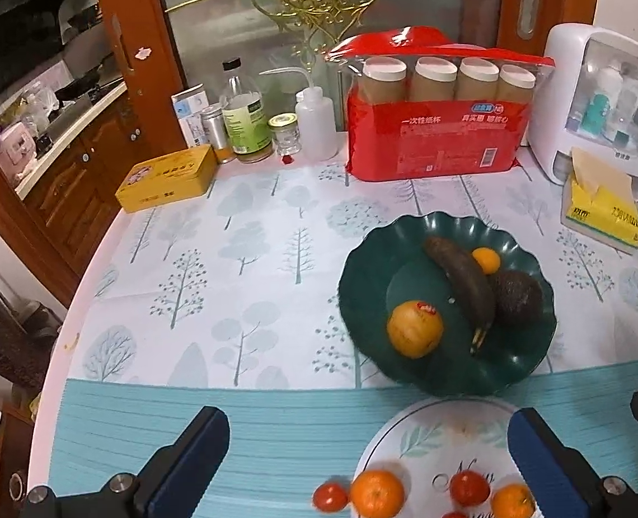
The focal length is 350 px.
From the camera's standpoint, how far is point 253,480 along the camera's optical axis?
0.266 meters

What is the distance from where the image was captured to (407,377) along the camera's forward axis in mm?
292

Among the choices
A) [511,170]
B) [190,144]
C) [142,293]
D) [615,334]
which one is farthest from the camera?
[190,144]

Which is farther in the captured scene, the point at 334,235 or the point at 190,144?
the point at 190,144

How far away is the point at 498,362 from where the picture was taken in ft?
0.976

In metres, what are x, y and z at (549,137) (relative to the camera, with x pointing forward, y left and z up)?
(0.448, -0.361, 0.217)

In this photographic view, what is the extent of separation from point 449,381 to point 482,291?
93mm

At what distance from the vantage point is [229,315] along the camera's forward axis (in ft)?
1.294

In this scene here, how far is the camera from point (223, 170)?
615 mm

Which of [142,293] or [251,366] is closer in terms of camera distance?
[251,366]

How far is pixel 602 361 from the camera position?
0.279m

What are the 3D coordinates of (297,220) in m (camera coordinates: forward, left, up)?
(0.486, 0.031, 0.054)

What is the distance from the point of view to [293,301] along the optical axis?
15.53 inches

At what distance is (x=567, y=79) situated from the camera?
359 mm

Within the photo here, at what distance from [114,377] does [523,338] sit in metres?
0.484

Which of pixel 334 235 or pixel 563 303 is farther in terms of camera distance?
pixel 334 235

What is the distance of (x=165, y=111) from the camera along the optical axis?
62.3cm

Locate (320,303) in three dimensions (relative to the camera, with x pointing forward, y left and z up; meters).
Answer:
(0.387, -0.001, -0.050)

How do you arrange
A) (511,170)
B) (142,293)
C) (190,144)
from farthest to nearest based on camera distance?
1. (190,144)
2. (511,170)
3. (142,293)

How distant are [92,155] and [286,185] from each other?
4.373ft

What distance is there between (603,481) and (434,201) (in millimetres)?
464

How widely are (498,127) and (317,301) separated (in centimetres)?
36.4

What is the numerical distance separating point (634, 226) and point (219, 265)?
599 millimetres
